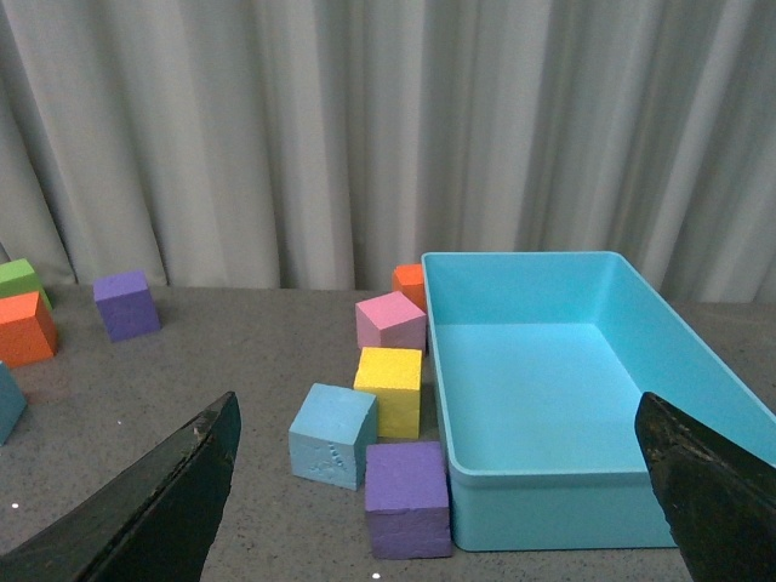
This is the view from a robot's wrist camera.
### To aim the TCP right at the marked blue cube, is that up or down in the image?
Down

### Sideways distance, fingertips to the marked blue cube? [millimetres]
53 mm left

### After a 400 mm push forward along its pointing axis, is the end effector still shy of the marked blue cube? (Y/N)
N

